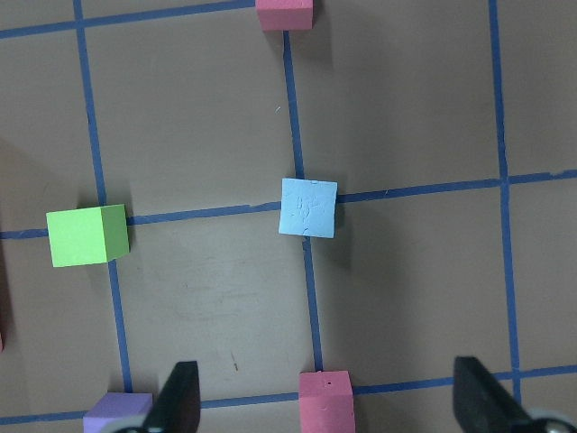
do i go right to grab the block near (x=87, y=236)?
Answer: no
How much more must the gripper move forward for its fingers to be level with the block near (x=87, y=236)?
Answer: 28.9 centimetres forward.
